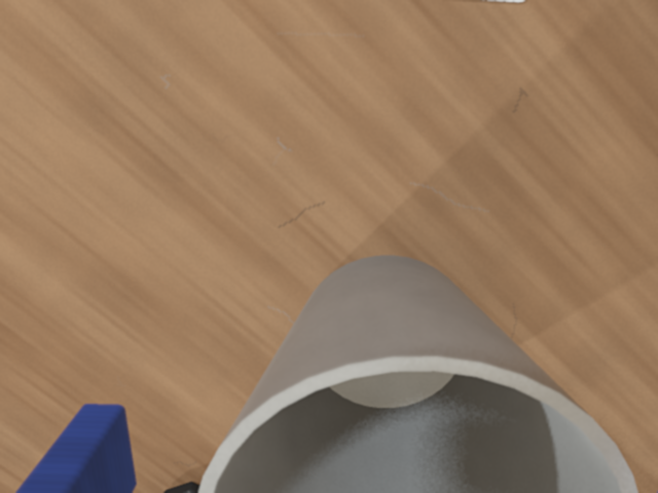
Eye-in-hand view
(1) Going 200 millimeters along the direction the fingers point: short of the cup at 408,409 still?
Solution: no
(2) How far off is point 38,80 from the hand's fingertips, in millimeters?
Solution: 159 millimeters
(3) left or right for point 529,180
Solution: right
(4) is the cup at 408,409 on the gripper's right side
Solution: yes
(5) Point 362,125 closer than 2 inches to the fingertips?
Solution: no
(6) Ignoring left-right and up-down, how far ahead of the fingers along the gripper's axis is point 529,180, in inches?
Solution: 3.6 inches
